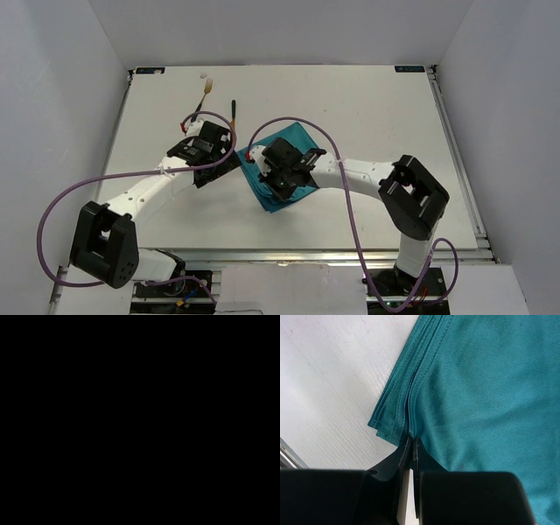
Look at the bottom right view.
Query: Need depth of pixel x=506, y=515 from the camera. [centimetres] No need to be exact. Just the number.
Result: 3
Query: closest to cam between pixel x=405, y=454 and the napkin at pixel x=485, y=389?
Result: pixel x=405, y=454
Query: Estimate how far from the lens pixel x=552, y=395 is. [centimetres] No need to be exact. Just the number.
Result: 15
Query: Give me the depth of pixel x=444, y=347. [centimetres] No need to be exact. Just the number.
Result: 14
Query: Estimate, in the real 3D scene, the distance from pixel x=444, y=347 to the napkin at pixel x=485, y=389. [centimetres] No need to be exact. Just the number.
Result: 5
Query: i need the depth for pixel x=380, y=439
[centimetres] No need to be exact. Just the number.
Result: 18
